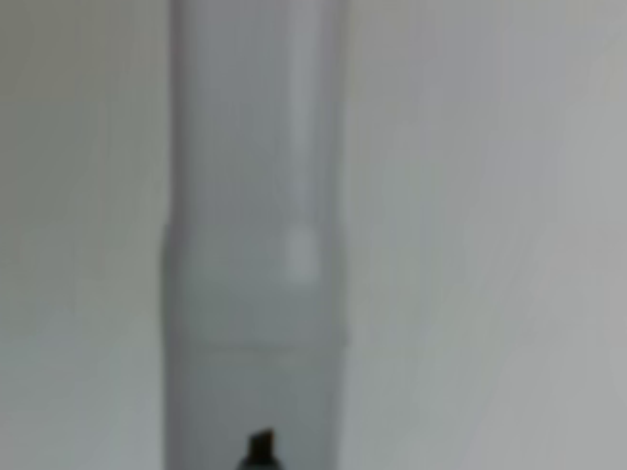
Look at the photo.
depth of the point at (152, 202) 16.4 cm.
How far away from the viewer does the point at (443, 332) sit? 17.1 cm.
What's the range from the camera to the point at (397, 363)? 17.2 cm.
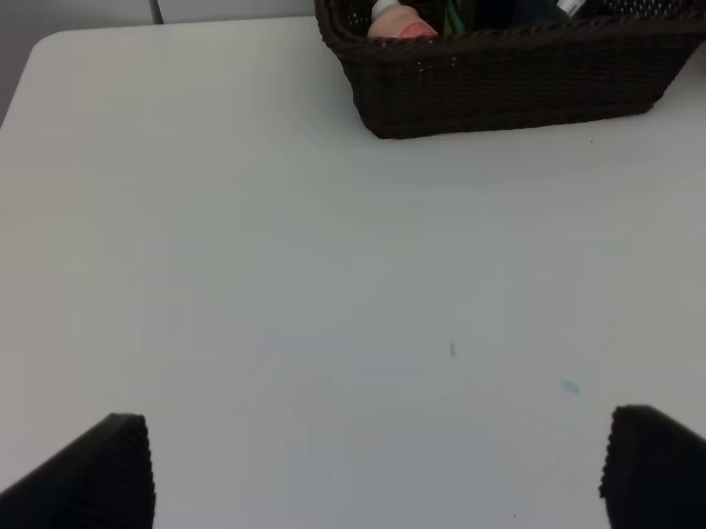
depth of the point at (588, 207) 47.8 cm.
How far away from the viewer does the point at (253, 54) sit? 59.3 cm.
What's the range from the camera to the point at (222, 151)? 51.6 cm.
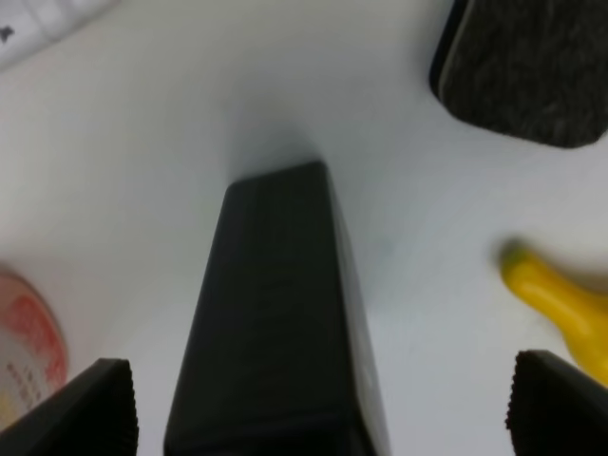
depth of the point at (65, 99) 15.4 cm.
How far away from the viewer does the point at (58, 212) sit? 17.0 cm.
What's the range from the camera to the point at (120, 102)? 15.6 cm.
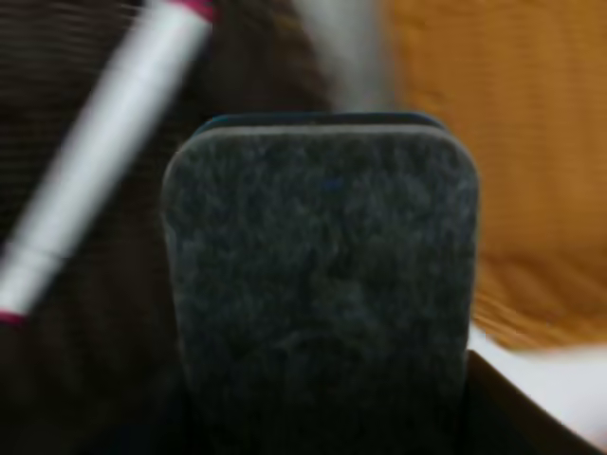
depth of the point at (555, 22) 28.8 cm.
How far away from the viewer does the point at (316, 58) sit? 25.9 cm.
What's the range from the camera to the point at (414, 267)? 8.6 cm.
